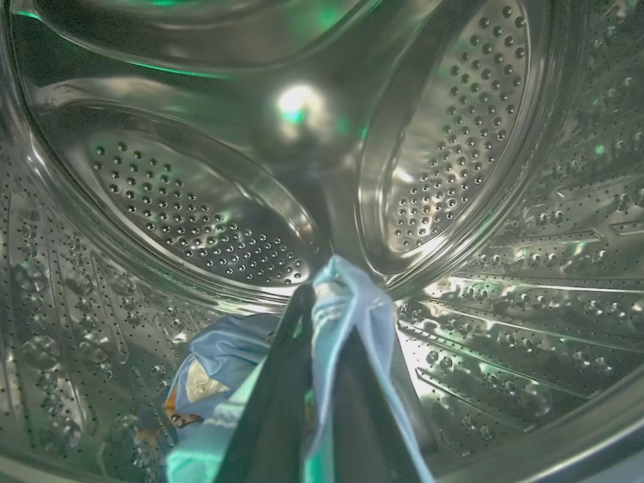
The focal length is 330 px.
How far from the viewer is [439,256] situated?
0.403 metres

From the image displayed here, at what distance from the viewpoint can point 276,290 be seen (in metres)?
0.422

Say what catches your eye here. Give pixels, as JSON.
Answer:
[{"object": "drum", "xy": [166, 200]}, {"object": "clothes", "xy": [219, 355]}]

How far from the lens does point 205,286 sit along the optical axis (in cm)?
38.9

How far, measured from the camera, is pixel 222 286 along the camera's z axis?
1.299ft
